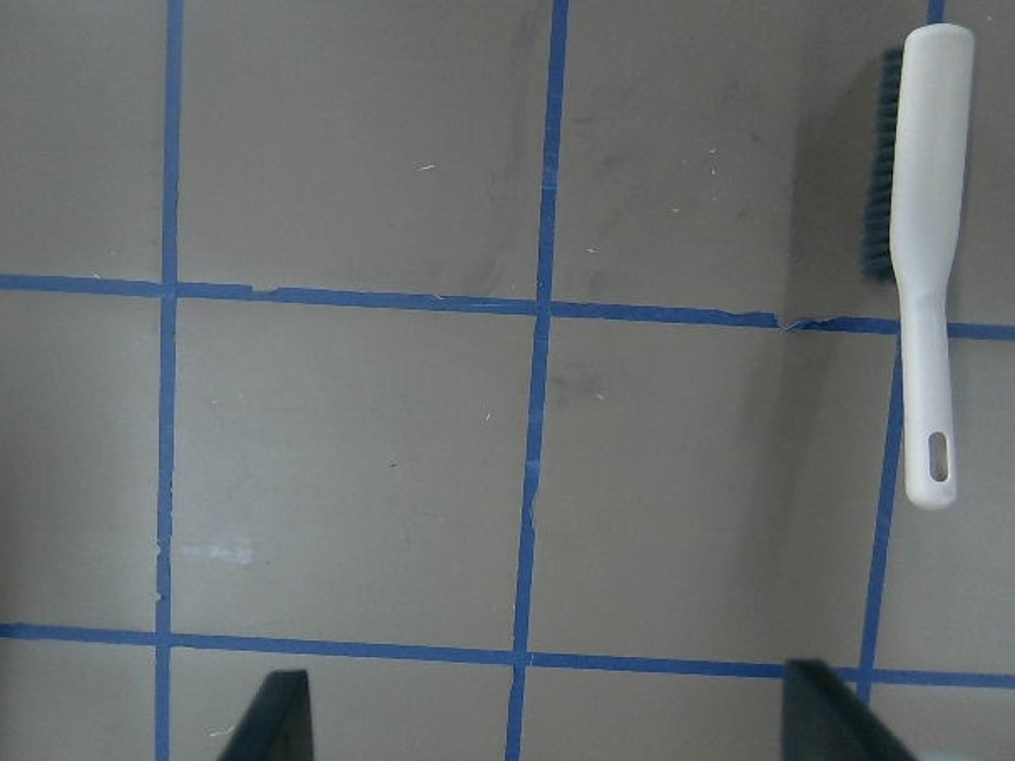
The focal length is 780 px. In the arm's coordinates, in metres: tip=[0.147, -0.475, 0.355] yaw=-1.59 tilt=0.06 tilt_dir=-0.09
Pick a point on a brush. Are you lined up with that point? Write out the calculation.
Brush: pixel (923, 250)
Going straight down, the gripper lands at: (504, 468)
Gap right in the picture: about 0.244 m
Gap up in the picture: about 0.131 m
Picture right, in the arm's axes = (cos(yaw), sin(yaw)) = (cos(-1.59), sin(-1.59)) = (-0.019, -1.000)
Picture up, in the arm's axes = (-sin(yaw), cos(yaw)) = (1.000, -0.019)
Move = gap right * picture right + gap up * picture up = 0.244 * (-0.019, -1.000) + 0.131 * (1.000, -0.019) = (0.126, -0.246) m
New position = tip + move = (0.147, -0.475) + (0.126, -0.246) = (0.273, -0.721) m
Length of the move = sqrt(0.126^2 + (-0.246)^2) = 0.276 m
Lined up (within 0.02 m)? 0.276 >= 0.02, so no
